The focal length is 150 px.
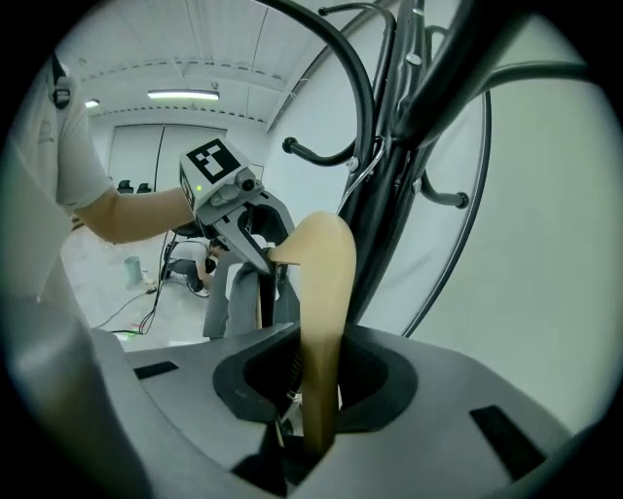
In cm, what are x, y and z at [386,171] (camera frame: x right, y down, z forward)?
(5.1, -5.4, 8.9)

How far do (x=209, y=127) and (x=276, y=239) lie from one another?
201.47 inches

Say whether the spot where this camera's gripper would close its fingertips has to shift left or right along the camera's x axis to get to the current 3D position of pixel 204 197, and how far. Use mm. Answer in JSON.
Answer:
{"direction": "left", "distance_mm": 118}

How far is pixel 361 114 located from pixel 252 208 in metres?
0.17

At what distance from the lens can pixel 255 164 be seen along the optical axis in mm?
3738

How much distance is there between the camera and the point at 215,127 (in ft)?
9.46

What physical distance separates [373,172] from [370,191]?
0.044 ft

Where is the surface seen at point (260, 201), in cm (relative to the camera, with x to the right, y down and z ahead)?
(-7.4, -6.6, 19.4)

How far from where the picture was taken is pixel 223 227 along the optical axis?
6.47 inches

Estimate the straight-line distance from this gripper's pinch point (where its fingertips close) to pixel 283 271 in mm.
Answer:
988

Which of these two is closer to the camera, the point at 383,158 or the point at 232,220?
the point at 383,158

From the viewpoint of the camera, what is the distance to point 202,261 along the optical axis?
1399 millimetres

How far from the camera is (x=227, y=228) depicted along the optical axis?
166mm

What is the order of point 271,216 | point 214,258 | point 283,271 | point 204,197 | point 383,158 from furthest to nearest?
point 214,258, point 283,271, point 271,216, point 204,197, point 383,158

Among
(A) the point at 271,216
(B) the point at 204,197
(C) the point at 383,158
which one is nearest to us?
(C) the point at 383,158

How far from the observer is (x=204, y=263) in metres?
1.43

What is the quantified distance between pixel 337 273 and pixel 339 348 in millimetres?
50

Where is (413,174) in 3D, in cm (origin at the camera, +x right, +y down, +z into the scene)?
(6.9, -5.1, 8.4)

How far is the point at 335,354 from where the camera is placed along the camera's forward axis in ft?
0.27

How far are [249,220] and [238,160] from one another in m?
0.09

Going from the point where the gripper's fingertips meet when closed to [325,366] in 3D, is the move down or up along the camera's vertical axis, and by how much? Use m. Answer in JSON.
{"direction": "down", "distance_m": 0.024}

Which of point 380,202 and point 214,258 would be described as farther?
point 214,258

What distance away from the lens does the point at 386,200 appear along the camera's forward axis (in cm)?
9.6

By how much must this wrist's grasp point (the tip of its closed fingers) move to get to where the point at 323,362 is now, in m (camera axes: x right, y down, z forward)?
(0.014, 0.020, -0.026)

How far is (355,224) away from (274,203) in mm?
135

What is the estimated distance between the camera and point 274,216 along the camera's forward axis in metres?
0.20

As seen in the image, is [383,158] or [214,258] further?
[214,258]
